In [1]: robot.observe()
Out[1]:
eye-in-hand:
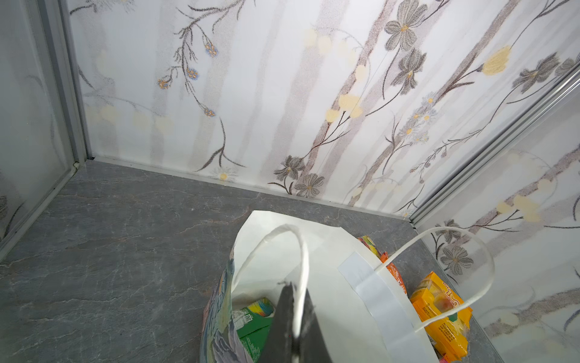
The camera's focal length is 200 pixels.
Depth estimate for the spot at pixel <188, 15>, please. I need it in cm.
Around 36.5 cm.
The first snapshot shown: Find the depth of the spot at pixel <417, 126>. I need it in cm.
Roughly 65.3 cm from the viewpoint.
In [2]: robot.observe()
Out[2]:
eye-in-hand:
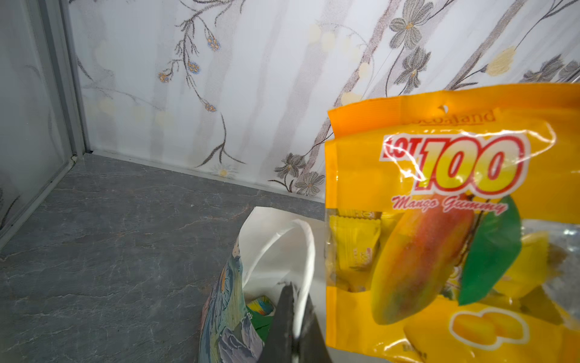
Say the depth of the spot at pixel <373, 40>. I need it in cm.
Around 46.0 cm.
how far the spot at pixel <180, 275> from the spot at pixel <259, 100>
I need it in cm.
Looks like 38.2 cm.
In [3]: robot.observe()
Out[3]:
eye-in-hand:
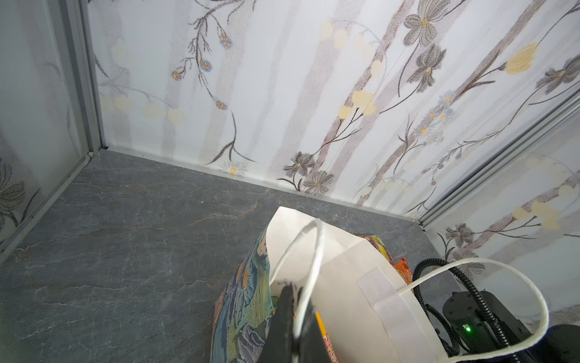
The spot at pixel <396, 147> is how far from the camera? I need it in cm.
Looks like 66.4 cm.
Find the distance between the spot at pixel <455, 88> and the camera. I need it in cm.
56.1 cm or so.
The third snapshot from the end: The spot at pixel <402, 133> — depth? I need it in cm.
The camera is 65.9 cm from the spot at pixel <402, 133>.
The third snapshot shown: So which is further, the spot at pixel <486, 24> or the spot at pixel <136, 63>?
the spot at pixel <486, 24>
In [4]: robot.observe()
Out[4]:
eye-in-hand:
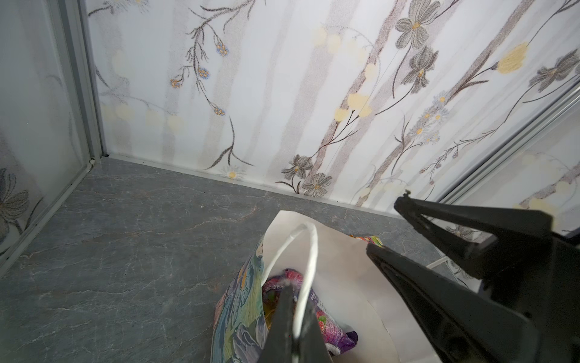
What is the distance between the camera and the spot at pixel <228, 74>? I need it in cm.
About 44.4 cm.
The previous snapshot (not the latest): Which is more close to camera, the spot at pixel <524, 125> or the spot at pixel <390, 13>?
That's the spot at pixel <390, 13>.
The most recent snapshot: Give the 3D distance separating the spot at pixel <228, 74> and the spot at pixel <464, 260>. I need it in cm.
Somewhere around 48.6 cm.
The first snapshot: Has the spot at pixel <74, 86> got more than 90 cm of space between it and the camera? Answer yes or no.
No
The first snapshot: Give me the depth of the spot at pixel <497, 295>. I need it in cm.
I'd say 68.7 cm.
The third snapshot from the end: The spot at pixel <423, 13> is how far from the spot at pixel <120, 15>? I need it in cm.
Somewhere around 59.4 cm.
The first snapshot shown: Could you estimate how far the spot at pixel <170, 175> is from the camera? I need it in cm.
The spot at pixel <170, 175> sits about 51.2 cm away.
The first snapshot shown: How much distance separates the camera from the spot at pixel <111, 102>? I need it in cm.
Approximately 42.5 cm.
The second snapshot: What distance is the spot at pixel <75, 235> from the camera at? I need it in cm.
It's 33.8 cm away.
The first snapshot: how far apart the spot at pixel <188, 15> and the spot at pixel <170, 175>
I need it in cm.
About 33.1 cm apart.
